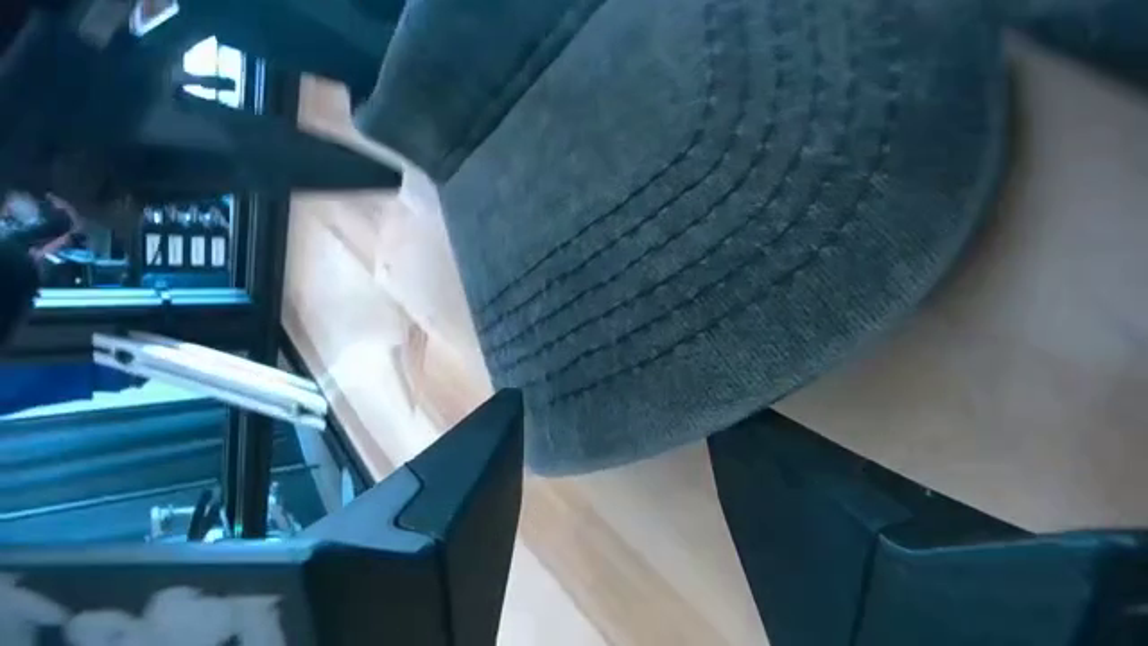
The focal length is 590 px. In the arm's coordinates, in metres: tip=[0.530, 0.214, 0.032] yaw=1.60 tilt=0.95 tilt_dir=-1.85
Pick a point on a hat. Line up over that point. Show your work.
Hat: at (714, 162)
Spot straight below the gripper: (634, 423)
Error right in the image ≈ 0.008 m
Error up in the image ≈ 0.048 m
Image right, in the arm's axes = (cos(yaw), sin(yaw)) = (cos(1.60), sin(1.60)) = (-0.029, 1.000)
Image up, in the arm's axes = (-sin(yaw), cos(yaw)) = (-1.000, -0.029)
Move = error right · image right + error up · image up = 0.008 · (-0.029, 1.000) + 0.048 · (-1.000, -0.029) = (-0.048, 0.007) m
New position = tip + move = (0.530, 0.214) + (-0.048, 0.007) = (0.482, 0.221) m
Distance to move = √((-0.048)² + 0.007²) = 0.049 m
Lined up before moving (within 0.02 m)? 0.049 ≥ 0.02, so no
